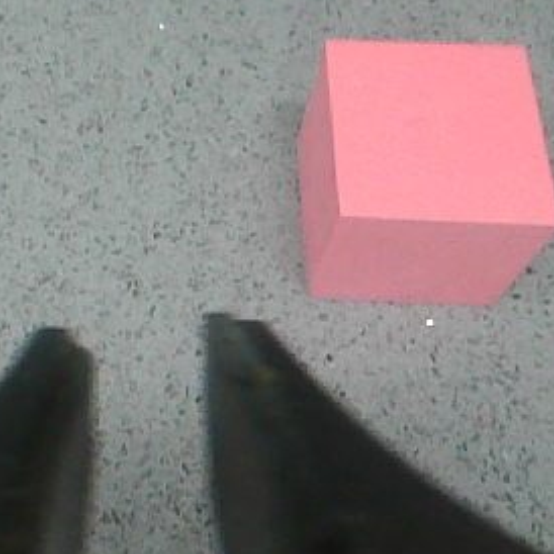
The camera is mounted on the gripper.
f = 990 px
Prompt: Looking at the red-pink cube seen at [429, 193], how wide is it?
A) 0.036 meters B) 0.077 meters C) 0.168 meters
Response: B

